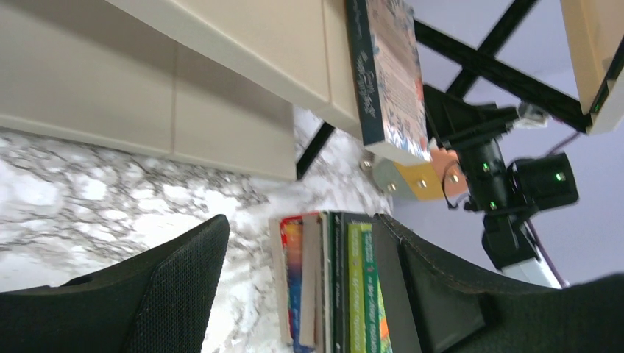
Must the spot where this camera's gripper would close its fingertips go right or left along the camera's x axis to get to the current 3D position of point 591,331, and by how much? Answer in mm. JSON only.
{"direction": "right", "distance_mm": 41}

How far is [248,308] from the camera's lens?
18.09 inches

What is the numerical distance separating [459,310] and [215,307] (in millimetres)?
408

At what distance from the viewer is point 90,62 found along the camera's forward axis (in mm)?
301

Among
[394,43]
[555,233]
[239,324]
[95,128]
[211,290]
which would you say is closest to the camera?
[211,290]

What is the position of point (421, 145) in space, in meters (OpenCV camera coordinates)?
(0.119, -0.039, 0.357)

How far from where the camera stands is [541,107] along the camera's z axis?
349 mm

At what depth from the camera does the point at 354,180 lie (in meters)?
0.787

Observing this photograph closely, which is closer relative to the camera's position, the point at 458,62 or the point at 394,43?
the point at 394,43

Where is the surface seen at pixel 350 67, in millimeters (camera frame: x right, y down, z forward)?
(33, -106, 296)

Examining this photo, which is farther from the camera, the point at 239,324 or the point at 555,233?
the point at 555,233

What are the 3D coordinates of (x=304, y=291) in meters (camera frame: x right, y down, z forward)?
(-0.017, 0.172, 0.495)

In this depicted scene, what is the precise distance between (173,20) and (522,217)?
457mm

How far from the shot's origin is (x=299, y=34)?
22.8 centimetres

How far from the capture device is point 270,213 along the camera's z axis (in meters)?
0.522

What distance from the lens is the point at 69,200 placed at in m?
0.297

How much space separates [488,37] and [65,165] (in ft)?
1.579

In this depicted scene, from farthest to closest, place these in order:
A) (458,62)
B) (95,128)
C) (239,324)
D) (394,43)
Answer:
(239,324) > (458,62) > (394,43) > (95,128)

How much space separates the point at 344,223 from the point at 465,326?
1.330 ft

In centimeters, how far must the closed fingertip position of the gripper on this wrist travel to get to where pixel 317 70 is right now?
13.9

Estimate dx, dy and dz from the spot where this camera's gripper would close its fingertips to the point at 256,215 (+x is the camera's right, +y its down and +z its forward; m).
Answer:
(-0.084, 0.036, 0.347)

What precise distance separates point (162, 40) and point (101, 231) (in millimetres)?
223

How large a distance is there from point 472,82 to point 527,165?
13.1 cm

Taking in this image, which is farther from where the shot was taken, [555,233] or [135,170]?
[555,233]

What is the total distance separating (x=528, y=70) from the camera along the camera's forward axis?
2.671 feet

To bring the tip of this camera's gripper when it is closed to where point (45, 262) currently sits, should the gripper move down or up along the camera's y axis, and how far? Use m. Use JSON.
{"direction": "down", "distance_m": 0.054}

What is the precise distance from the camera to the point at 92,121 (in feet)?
0.971
